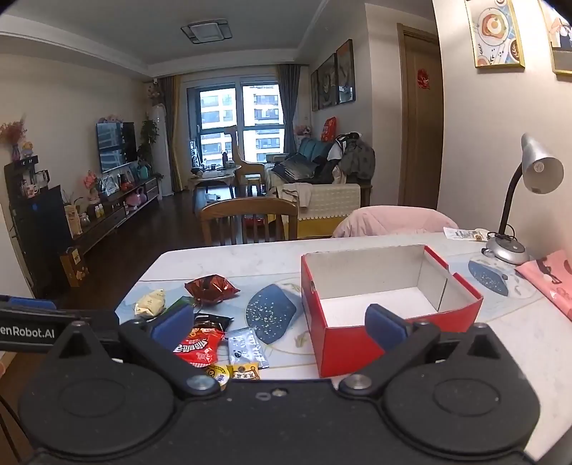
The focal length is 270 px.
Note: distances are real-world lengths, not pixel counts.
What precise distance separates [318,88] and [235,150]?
6.002 ft

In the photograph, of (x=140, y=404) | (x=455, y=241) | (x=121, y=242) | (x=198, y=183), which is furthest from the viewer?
(x=198, y=183)

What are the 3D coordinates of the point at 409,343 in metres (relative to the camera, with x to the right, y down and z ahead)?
(0.041, 0.031, 0.073)

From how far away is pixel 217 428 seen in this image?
42mm

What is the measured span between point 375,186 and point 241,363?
2199 mm

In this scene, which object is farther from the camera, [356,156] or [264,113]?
[264,113]

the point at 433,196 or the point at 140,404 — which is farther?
the point at 433,196

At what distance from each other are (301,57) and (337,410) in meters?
4.659

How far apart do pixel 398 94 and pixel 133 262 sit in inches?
113.94

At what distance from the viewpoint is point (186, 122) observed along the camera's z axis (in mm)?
4443

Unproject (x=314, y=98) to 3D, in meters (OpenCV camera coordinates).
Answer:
(0.553, -2.373, 3.887)

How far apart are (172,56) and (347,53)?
9.934ft

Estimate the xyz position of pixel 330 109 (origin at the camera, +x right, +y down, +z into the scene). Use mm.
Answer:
(662, -1789, 3184)

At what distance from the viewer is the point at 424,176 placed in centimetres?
230.4

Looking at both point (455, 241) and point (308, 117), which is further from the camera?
point (308, 117)

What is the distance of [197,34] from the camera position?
8.540ft

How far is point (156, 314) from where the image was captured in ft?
1.584

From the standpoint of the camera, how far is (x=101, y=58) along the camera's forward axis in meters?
2.133

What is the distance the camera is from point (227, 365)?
382 millimetres

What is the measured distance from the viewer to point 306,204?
2.131 m

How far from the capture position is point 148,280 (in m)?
0.642

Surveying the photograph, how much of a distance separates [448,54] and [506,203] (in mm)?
875

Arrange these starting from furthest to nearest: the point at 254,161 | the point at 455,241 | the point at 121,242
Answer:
1. the point at 254,161
2. the point at 121,242
3. the point at 455,241
